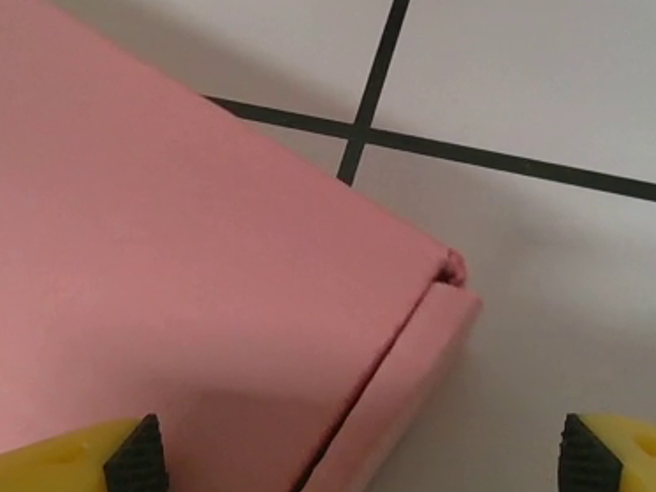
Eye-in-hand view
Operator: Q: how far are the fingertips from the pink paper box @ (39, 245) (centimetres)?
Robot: 6.3 cm
